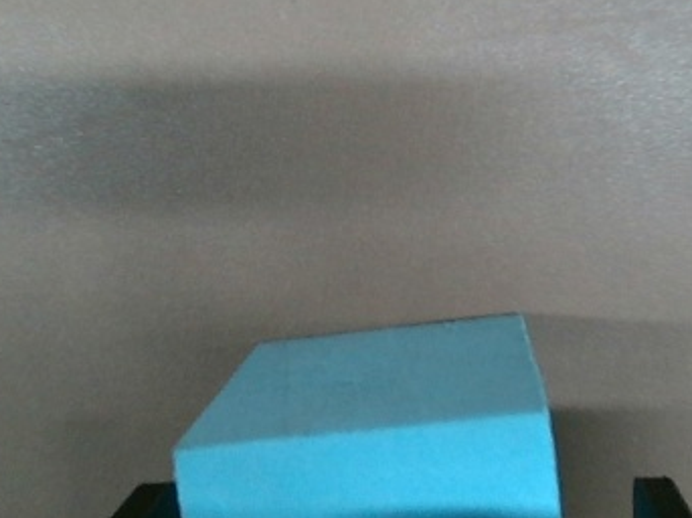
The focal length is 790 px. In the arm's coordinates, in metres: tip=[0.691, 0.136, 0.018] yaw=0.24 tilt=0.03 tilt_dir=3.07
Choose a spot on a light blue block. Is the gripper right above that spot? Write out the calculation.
Light blue block: at (379, 516)
Where the gripper would land: (408, 490)
Error right in the picture ≈ 0.000 m
Error up in the picture ≈ 0.016 m, ignoring height (the point only appears below the landing spot because of the viewpoint)
Picture right, in the arm's axes = (cos(yaw), sin(yaw)) = (cos(0.24), sin(0.24)) = (0.971, 0.238)
Picture up, in the arm's axes = (-sin(yaw), cos(yaw)) = (-0.238, 0.971)
Move = error right × picture right + error up × picture up = 0.000 × (0.971, 0.238) + 0.016 × (-0.238, 0.971) = (-0.004, 0.016) m
New position = tip + move = (0.691, 0.136) + (-0.004, 0.016) = (0.687, 0.152) m
Distance to move = √((-0.004)² + 0.016²) = 0.016 m
Lined up (within 0.02 m)? 0.016 < 0.02, so yes
